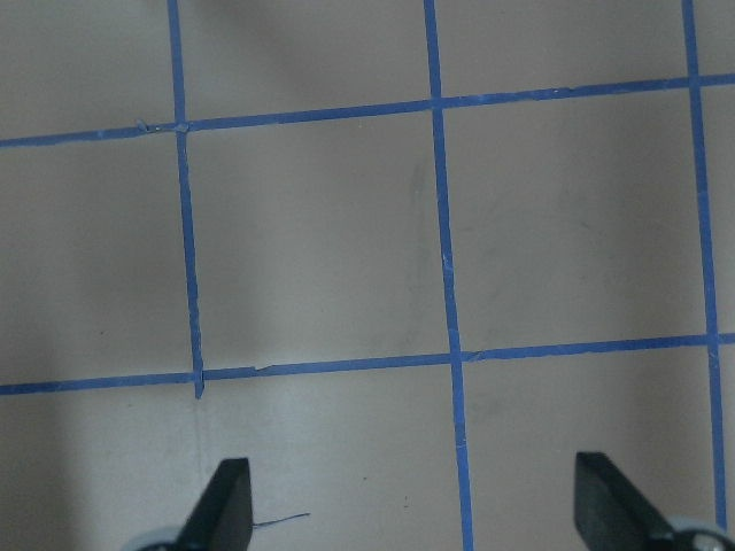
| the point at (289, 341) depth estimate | 51.0cm |
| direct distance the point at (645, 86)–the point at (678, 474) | 36.3cm |
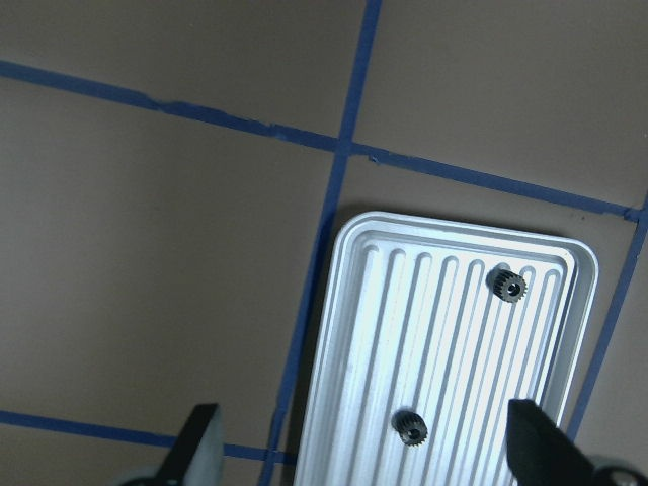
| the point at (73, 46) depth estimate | 29.6cm |
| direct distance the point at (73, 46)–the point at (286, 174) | 15.5cm |
